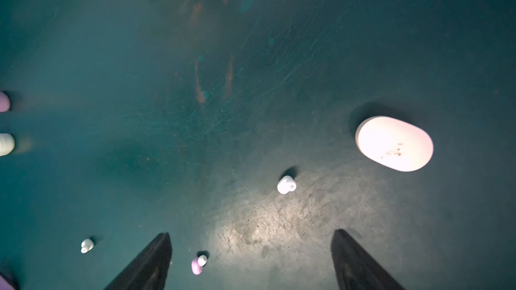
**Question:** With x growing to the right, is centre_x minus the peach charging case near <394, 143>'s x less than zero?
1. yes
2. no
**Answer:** 1.

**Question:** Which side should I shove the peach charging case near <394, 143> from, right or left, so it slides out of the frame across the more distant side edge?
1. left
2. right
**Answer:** 2.

